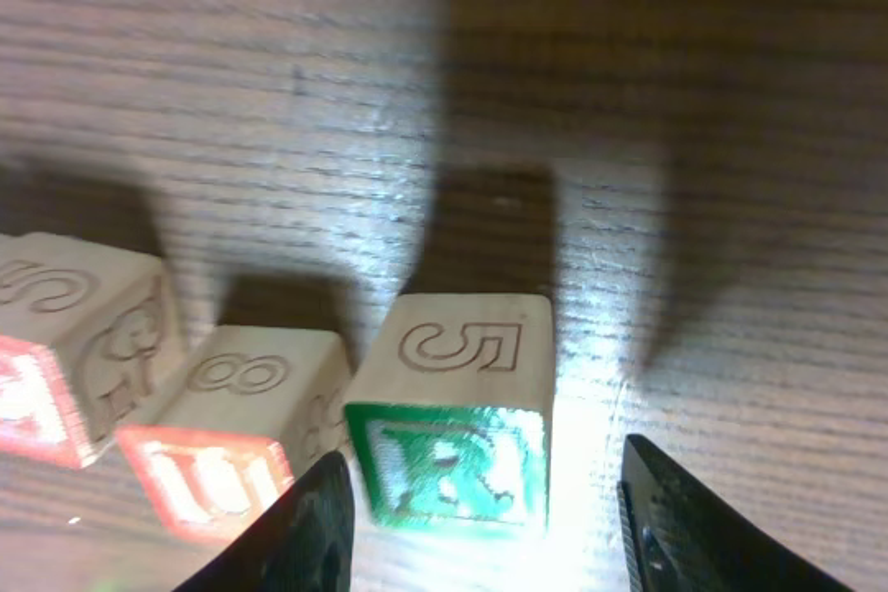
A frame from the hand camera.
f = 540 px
the cube at x=66, y=329 horizontal offset from tool tip (cm; count right as positive): -6.7
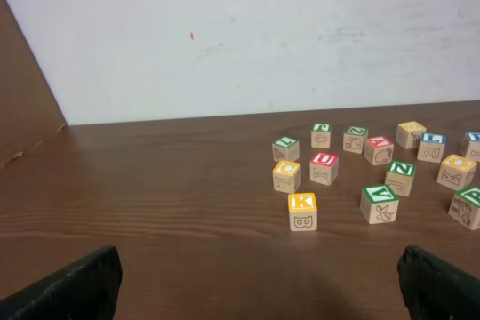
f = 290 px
the cube at x=457, y=170 horizontal offset from tool tip (cm; use signs: + is right): 23.7
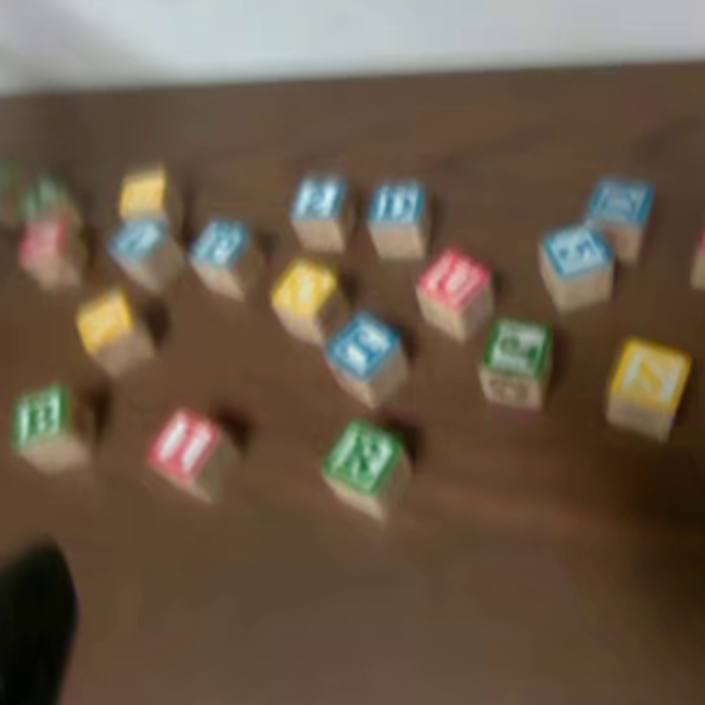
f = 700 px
the yellow cube at x=652, y=371 horizontal offset from tool tip (cm; count right as positive): 11.2
